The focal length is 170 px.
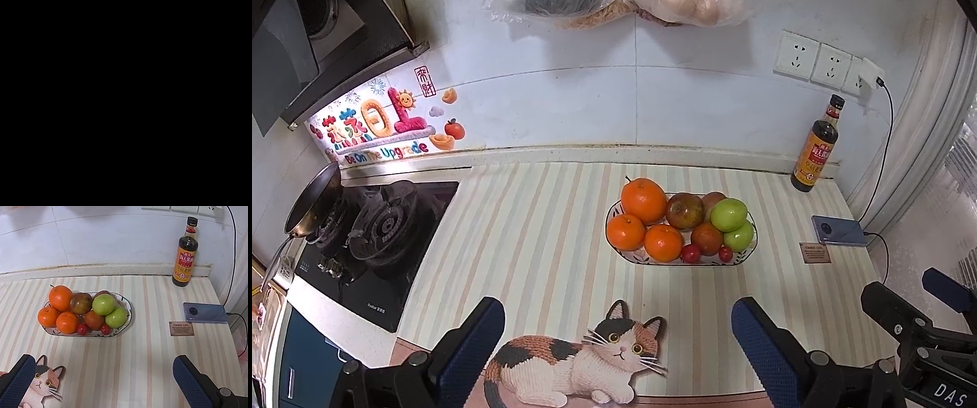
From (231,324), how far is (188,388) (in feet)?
2.08

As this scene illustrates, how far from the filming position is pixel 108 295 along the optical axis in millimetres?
417

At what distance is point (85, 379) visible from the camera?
38.3 centimetres

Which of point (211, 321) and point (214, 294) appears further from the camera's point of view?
point (214, 294)

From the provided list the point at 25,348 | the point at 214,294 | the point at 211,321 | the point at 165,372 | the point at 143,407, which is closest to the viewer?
the point at 143,407

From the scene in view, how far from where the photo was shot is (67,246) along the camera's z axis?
0.53 meters

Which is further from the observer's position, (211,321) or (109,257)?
(109,257)

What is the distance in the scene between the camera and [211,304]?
1.723 ft

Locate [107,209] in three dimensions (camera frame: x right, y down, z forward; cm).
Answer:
(-4.2, -28.9, 43.2)

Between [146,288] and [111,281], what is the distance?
13.0cm

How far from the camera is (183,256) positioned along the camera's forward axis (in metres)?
0.49

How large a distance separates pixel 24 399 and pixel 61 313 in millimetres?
277

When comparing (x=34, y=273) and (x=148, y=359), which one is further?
(x=34, y=273)

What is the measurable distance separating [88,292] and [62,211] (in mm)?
282

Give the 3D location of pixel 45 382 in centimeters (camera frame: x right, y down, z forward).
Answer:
(-19.9, 20.0, 37.1)

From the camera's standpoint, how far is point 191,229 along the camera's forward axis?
42.7 centimetres

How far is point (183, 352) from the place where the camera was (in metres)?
0.43

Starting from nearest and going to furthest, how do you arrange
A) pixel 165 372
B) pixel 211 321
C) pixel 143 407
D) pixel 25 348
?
pixel 143 407
pixel 165 372
pixel 25 348
pixel 211 321

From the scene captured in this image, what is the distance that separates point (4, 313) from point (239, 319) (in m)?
0.91

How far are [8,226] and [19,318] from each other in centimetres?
33.7

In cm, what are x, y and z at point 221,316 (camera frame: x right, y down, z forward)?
(32.9, 3.0, 49.2)

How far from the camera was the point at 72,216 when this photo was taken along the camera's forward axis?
0.44m

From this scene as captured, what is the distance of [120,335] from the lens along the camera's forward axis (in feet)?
1.52
